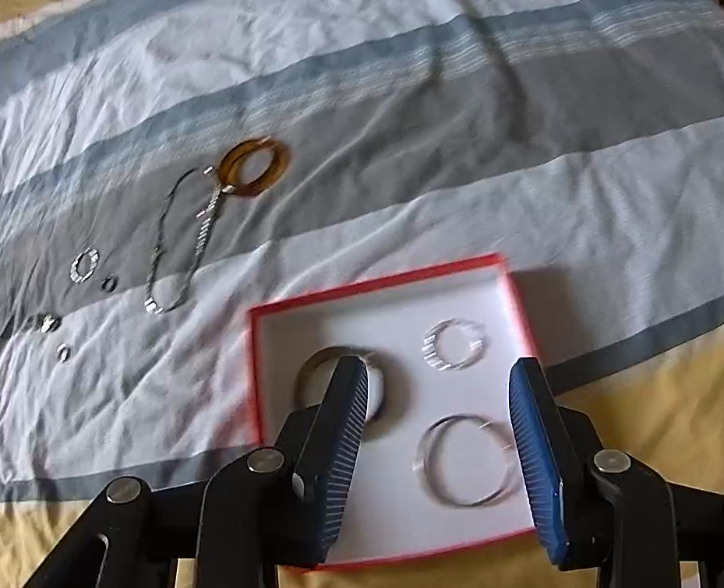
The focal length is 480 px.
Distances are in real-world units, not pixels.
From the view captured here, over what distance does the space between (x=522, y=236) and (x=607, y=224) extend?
0.078 meters

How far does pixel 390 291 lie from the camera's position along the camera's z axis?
1.255 ft

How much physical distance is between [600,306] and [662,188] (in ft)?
0.456

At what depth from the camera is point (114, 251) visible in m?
0.488

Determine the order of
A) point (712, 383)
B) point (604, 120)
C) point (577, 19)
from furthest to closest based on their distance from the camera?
point (577, 19)
point (604, 120)
point (712, 383)

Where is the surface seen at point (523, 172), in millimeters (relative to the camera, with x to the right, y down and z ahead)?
(147, -111, 413)

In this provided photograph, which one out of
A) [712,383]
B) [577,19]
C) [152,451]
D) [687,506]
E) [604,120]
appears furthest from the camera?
[577,19]

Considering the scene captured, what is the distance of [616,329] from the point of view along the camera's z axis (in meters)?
0.337

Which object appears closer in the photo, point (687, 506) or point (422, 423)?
point (687, 506)

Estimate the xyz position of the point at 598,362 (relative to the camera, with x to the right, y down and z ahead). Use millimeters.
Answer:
(177, 56, 333)

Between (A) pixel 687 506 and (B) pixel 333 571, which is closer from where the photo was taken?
(A) pixel 687 506

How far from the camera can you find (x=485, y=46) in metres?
0.497

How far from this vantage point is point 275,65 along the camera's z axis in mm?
573

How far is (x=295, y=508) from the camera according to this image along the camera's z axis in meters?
0.077

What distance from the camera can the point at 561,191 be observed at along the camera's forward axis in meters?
0.395

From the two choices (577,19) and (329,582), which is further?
(577,19)

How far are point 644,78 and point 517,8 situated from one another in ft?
0.675

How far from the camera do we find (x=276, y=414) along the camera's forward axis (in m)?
0.370

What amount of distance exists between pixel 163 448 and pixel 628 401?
0.378m

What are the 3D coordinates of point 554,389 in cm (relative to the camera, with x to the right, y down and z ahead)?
(14.1, 7.4, 33.5)

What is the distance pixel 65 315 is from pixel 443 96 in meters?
0.484

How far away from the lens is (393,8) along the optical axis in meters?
0.576

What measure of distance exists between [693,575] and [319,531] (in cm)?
33.1
